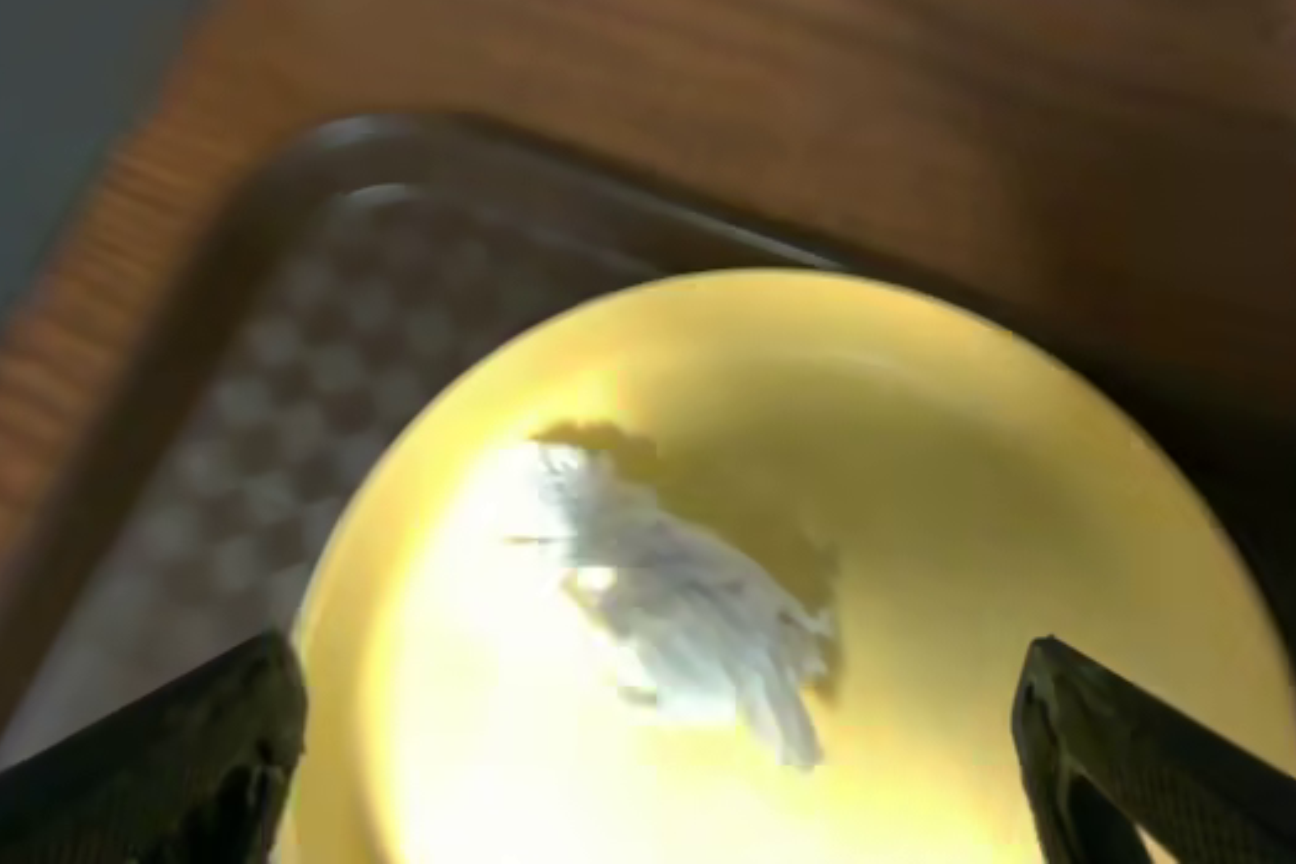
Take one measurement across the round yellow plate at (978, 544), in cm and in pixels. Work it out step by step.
True span: about 17.3 cm
Opposite edges: (319, 566), (1245, 566)
Span in the image = 1245 - 319 = 926 px
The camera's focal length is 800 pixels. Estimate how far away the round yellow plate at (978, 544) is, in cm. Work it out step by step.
Depth = focal length * true span / span in the image = 800 * 17.3 / 926 = 14.9 cm
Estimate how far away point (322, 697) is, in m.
0.159
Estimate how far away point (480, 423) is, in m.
0.170
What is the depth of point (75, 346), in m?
0.202
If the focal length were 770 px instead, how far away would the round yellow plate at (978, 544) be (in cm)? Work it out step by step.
Depth = focal length * true span / span in the image = 770 * 17.3 / 926 = 14.4 cm
